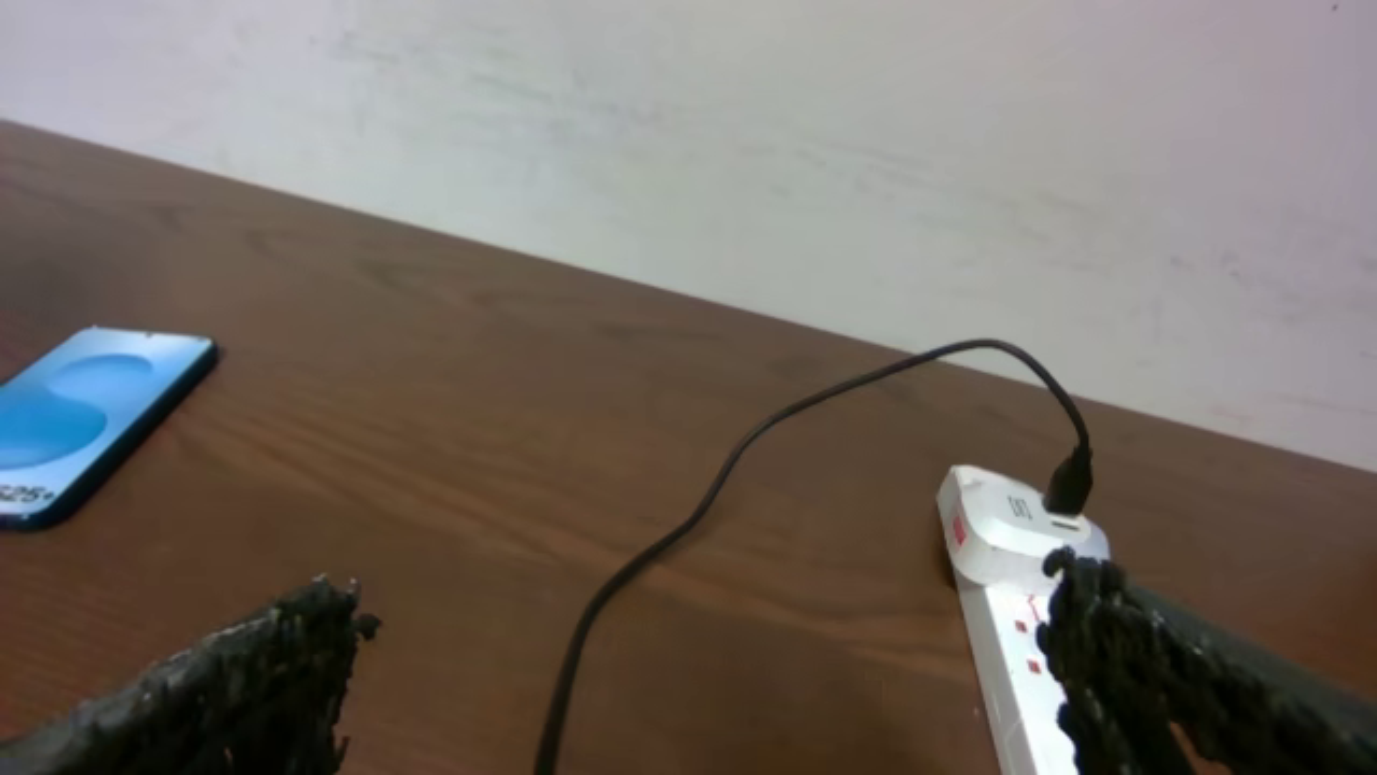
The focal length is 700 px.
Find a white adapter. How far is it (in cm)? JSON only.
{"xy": [1001, 530], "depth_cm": 32.4}
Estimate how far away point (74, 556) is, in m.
0.284
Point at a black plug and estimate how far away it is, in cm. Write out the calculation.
Location: (1072, 481)
Edge pixels: (1059, 513), (1086, 445)
Size in the image = √((1086 − 1059)² + (513 − 445)²) = 73 px
Physical size ≈ 3.5 cm
Depth = focal length × physical size ÷ size in the image = 700 × 3.5 ÷ 73 = 33.6 cm
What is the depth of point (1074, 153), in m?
0.522
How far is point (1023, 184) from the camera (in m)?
0.538
